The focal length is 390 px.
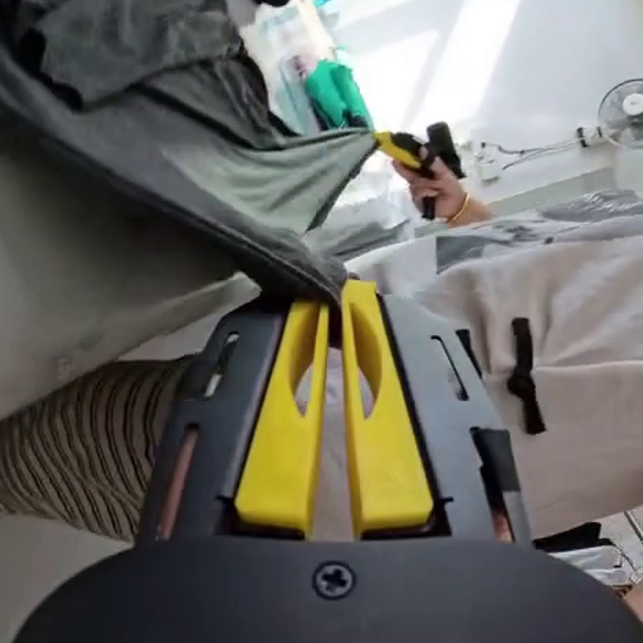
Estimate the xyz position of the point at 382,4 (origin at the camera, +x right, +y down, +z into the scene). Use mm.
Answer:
(375, -2027, 1942)

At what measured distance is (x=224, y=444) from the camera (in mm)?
74

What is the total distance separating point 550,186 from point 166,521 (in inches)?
101.21

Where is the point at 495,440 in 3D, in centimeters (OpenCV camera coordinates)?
(3.6, 2.5, 7.4)

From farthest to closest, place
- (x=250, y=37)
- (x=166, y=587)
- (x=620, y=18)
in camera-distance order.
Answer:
(x=620, y=18)
(x=250, y=37)
(x=166, y=587)

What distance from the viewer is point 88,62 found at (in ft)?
0.74

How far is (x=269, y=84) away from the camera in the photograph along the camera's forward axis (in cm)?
68.8

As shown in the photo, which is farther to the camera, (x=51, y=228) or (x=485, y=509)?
(x=51, y=228)

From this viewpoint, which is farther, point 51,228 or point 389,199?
point 389,199

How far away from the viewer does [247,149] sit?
1.566 feet

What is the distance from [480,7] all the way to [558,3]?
51.9 centimetres

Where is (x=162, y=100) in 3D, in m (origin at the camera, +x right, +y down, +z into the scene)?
(-0.160, -0.212, 0.323)

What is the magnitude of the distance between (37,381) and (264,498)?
18.5 cm

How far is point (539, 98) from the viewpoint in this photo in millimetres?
1868

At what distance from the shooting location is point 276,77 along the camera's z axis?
2.455ft

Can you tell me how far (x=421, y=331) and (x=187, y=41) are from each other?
1.545 ft

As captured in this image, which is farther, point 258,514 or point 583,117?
point 583,117

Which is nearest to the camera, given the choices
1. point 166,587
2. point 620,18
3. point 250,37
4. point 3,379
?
point 166,587

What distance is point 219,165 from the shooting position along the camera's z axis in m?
0.39

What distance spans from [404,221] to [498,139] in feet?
2.65

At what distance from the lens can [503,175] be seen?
2.11 m

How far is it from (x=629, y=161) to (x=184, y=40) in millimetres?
2569

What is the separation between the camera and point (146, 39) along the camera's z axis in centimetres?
30.1
